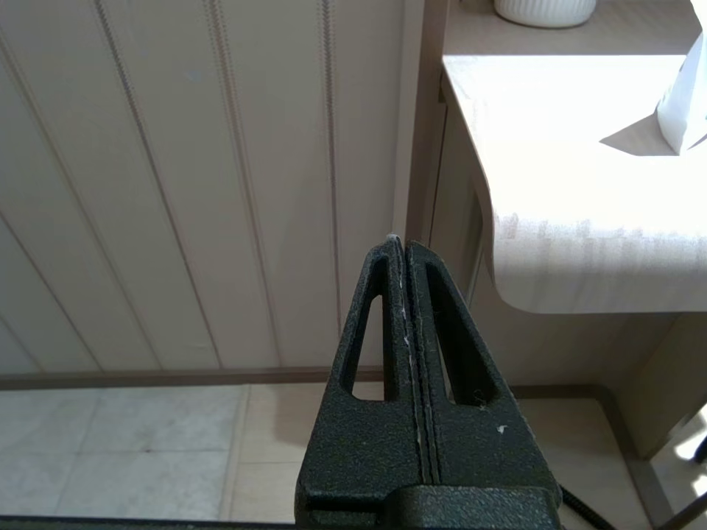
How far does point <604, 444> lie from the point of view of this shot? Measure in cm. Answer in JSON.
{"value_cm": 99.4}
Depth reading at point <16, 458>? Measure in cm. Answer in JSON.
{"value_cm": 99.5}
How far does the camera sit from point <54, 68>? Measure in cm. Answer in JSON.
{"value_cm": 57.7}
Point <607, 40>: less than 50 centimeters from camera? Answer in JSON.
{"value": true}
